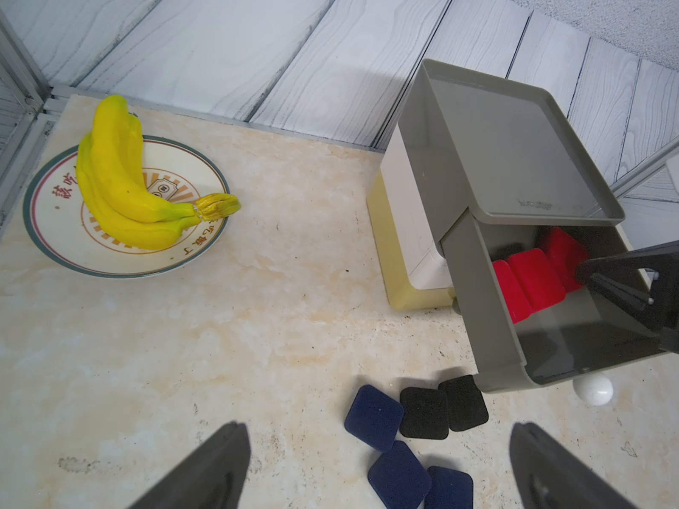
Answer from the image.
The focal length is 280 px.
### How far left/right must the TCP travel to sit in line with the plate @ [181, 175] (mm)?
Left: 254 millimetres

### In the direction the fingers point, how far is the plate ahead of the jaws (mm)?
332 millimetres

